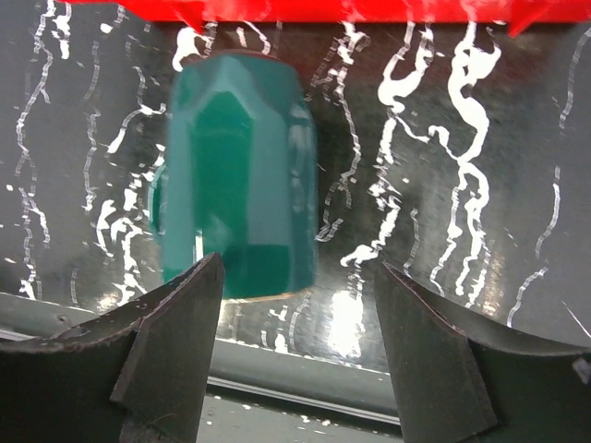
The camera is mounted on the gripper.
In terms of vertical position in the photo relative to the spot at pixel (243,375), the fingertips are further up.
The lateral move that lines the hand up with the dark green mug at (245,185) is 2.1cm to the left.
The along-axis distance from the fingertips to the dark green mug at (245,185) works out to 3.1cm.
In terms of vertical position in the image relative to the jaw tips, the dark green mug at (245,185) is further up.
